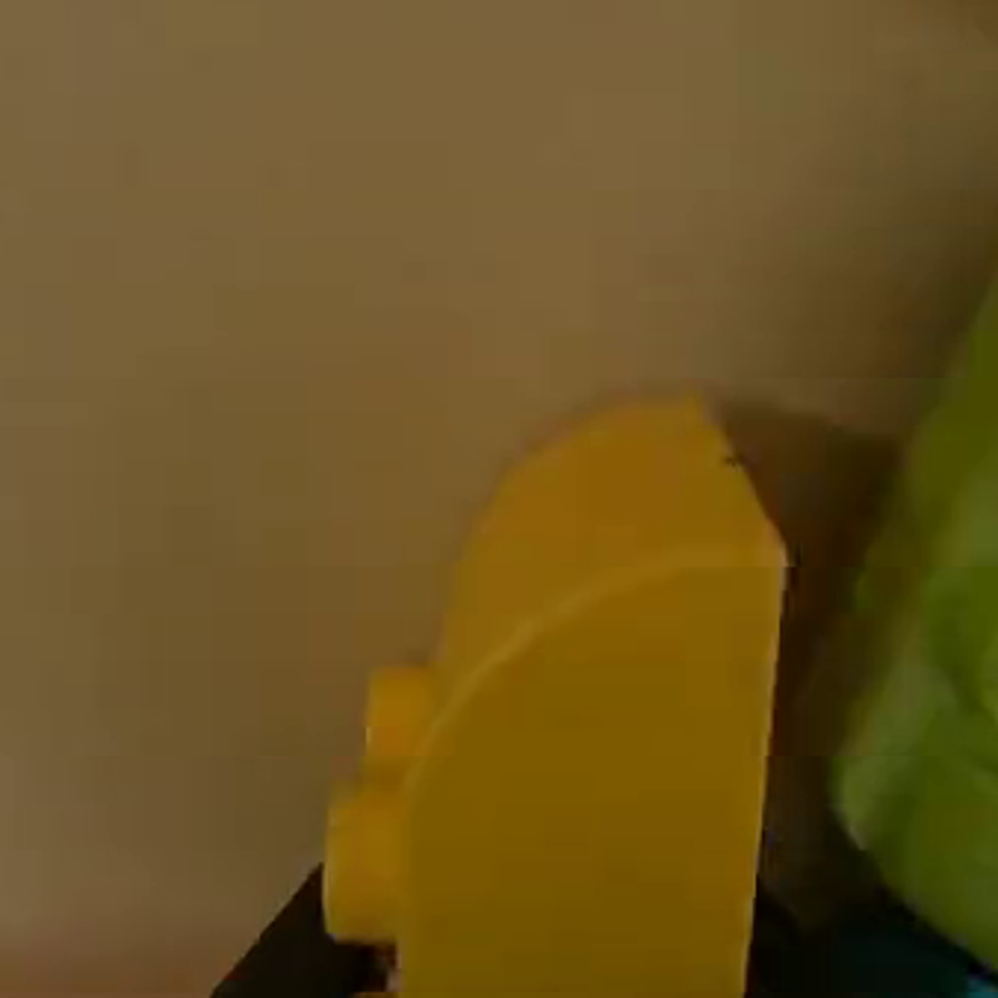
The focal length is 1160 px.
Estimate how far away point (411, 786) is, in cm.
6.4
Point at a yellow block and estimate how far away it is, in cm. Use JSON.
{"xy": [583, 798], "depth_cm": 6.4}
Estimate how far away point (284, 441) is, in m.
0.086
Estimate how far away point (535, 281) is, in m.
0.086
